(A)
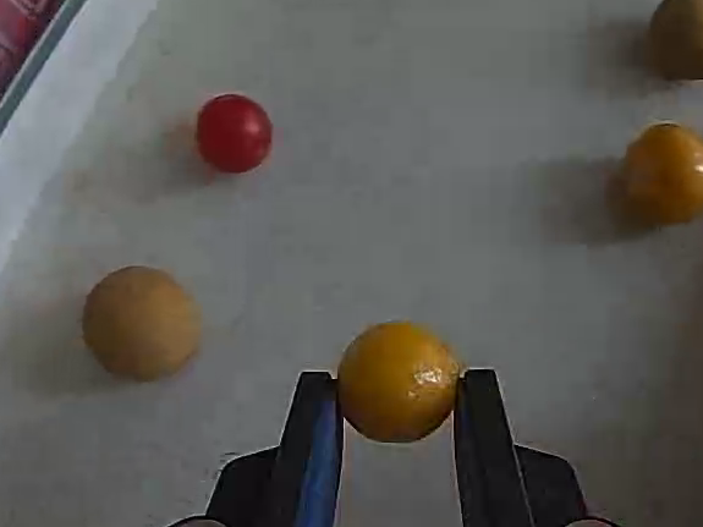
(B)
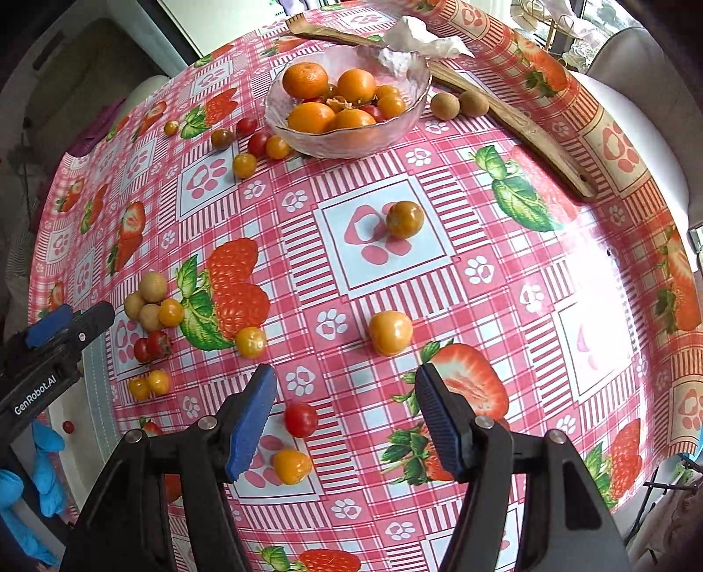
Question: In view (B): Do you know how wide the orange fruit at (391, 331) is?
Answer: 0.023 meters, roughly.

